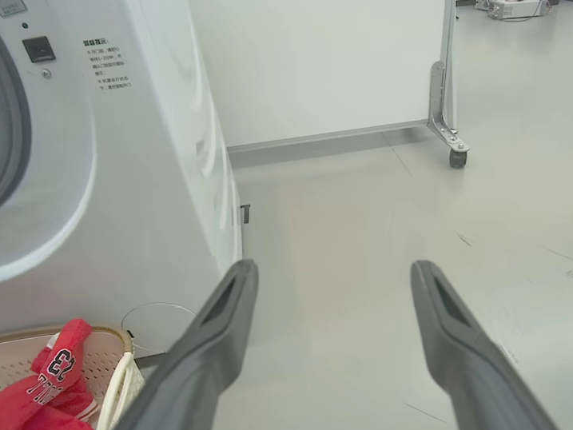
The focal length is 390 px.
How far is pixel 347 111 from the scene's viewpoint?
1050 mm

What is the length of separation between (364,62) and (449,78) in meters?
0.235

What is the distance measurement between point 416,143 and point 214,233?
795mm

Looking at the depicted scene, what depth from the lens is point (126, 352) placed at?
453mm

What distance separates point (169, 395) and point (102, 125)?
37.8 cm

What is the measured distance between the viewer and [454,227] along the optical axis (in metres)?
0.791

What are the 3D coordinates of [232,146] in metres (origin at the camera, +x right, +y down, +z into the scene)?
(-0.144, -0.182, 1.084)

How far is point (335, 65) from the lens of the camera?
0.973m

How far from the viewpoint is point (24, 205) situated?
1.458ft

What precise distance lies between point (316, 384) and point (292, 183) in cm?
57.9

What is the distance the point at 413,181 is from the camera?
95.5 cm

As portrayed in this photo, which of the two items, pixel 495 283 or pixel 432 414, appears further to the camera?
pixel 495 283

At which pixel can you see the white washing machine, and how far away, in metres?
[126, 189], 0.429 metres

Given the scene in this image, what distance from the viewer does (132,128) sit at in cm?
39.4

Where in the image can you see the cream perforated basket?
(114, 348)

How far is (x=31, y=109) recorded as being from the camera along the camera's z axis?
0.389m

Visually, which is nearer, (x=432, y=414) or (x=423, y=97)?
(x=432, y=414)

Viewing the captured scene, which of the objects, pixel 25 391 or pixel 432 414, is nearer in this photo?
pixel 25 391

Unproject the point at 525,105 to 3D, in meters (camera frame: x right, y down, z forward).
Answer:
(0.791, -0.366, 1.258)
